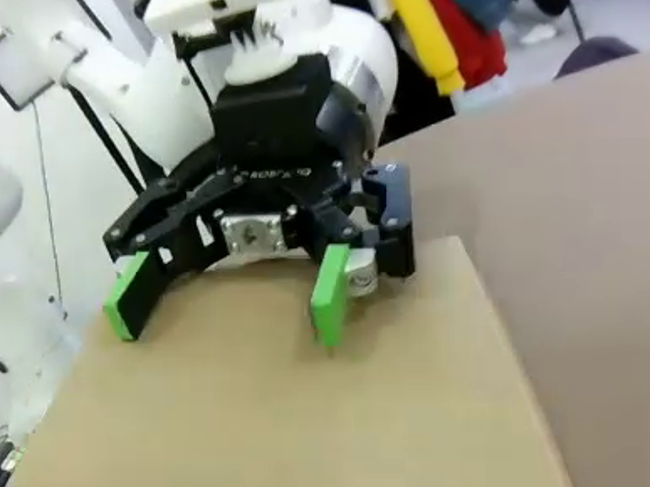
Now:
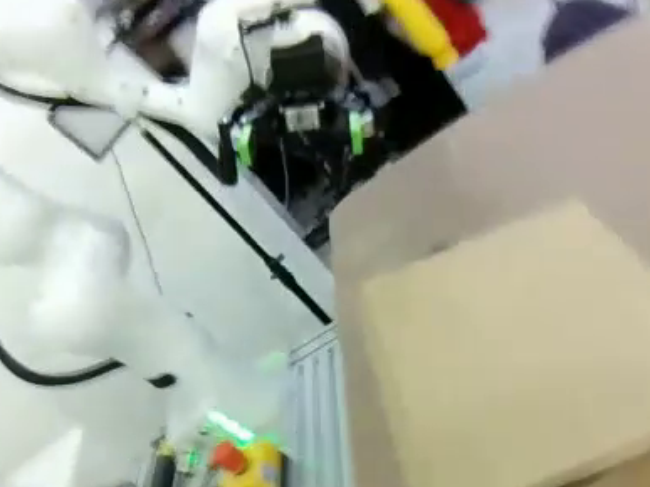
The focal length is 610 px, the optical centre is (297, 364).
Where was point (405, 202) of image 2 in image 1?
hidden
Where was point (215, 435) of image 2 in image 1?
hidden
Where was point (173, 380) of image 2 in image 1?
[6, 367]
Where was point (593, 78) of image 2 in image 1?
[578, 106]
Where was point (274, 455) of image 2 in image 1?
hidden
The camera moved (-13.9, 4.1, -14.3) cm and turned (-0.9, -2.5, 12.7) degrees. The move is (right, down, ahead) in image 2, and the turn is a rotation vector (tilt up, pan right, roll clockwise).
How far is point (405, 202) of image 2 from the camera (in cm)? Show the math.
Same point in image 1: hidden, so can't triangulate
Estimated depth ≈ 77.3 cm
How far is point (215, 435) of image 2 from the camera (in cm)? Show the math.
Same point in image 1: hidden, so can't triangulate
Estimated depth ≈ 86.6 cm
